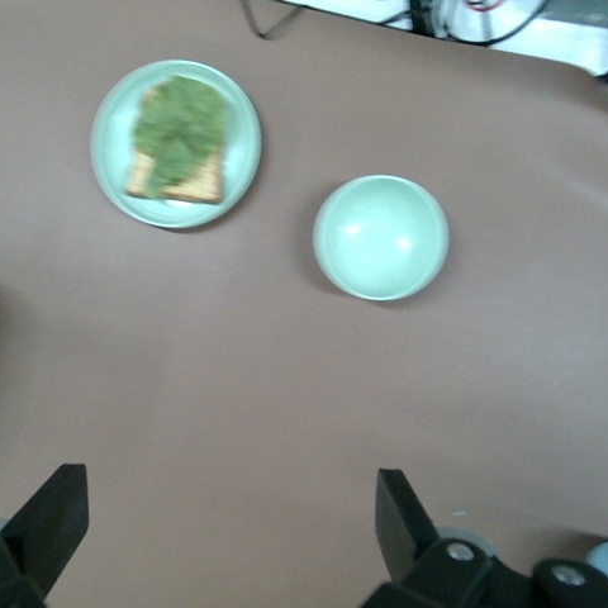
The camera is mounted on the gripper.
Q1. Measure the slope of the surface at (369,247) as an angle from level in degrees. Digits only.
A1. 2

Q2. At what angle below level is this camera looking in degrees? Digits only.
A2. 89

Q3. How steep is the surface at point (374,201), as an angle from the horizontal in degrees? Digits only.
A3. 44

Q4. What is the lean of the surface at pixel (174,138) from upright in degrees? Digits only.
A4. 88

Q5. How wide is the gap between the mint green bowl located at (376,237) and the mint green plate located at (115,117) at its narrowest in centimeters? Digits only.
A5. 9.0

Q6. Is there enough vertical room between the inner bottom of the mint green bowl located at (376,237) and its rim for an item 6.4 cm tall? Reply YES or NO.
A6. NO

